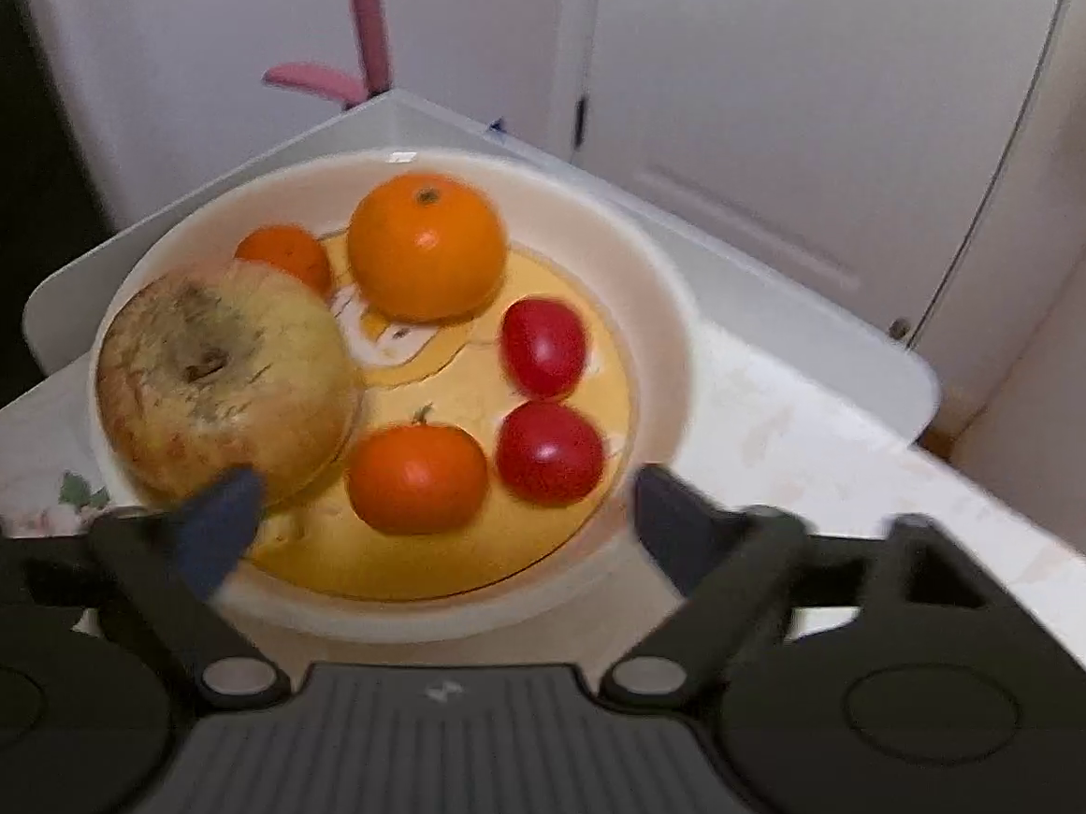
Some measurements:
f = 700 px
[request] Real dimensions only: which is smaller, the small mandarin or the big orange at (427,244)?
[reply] small mandarin
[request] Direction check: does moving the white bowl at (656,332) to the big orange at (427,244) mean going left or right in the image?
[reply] left
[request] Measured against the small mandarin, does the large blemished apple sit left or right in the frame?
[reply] left
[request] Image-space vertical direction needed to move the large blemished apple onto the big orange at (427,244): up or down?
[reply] up
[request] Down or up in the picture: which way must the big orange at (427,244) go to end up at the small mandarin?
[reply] down
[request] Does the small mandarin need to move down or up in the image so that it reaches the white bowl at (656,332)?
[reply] up
